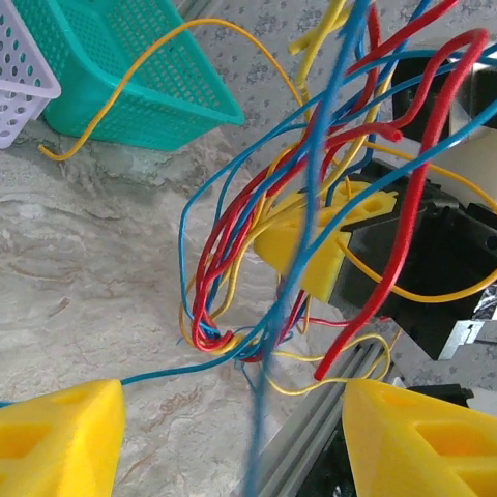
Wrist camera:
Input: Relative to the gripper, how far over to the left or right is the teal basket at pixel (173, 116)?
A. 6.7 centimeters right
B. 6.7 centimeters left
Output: B
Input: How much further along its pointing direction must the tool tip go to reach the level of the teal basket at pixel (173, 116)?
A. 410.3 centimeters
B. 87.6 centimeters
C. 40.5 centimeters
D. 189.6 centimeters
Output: C
